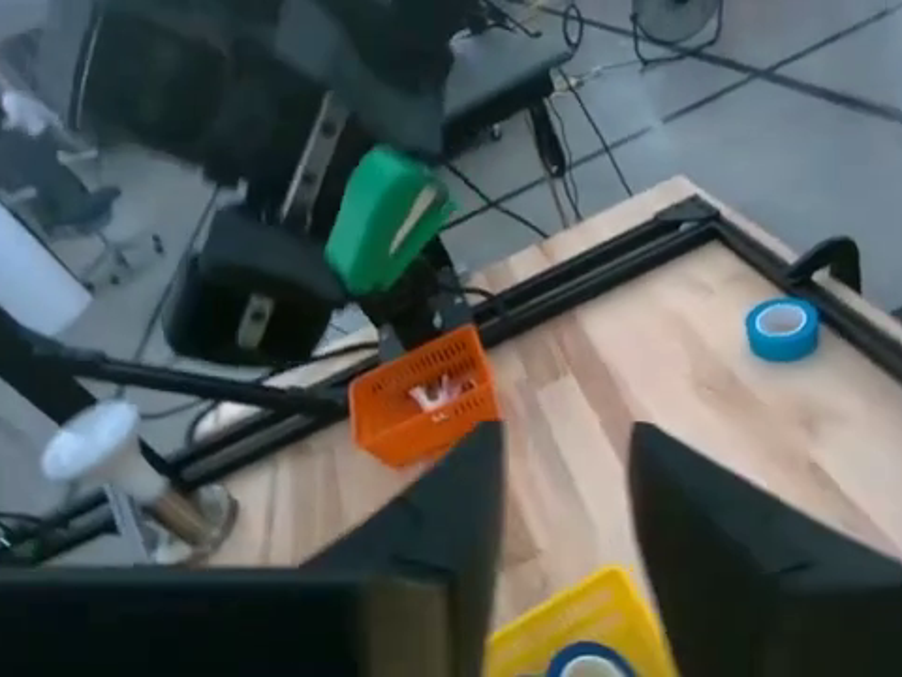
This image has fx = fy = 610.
Q: How far is the yellow basket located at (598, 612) from where the fingertips are?
(A) 180 millimeters
(B) 344 millimeters
A: B
